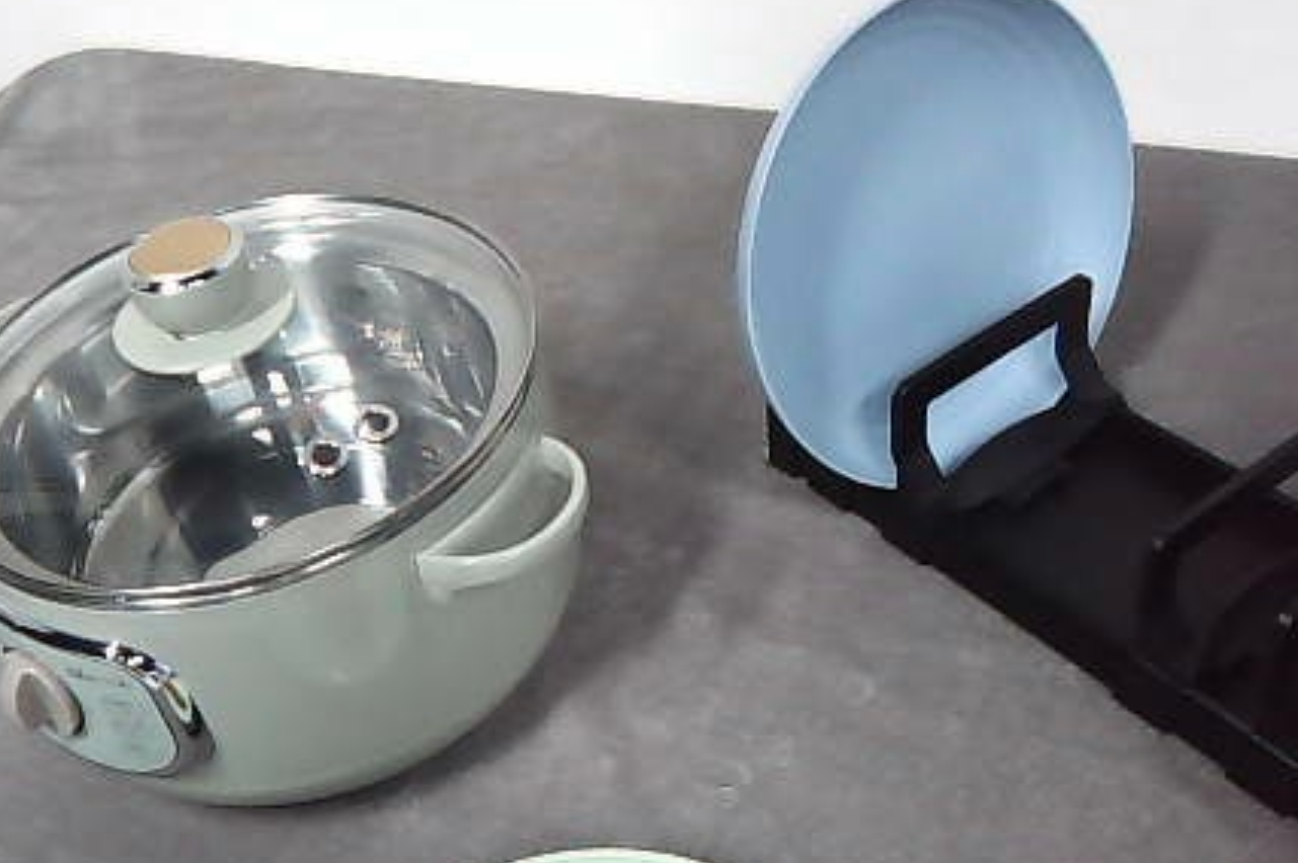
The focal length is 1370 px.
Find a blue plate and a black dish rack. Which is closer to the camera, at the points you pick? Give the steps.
Blue plate: pixel (946, 171), depth: about 57.0 cm
Black dish rack: pixel (1229, 606), depth: about 50.8 cm
Compare the depths: 50.8 < 57.0
Answer: black dish rack
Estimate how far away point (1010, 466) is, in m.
0.58
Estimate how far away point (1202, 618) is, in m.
0.51
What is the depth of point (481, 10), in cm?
91.6
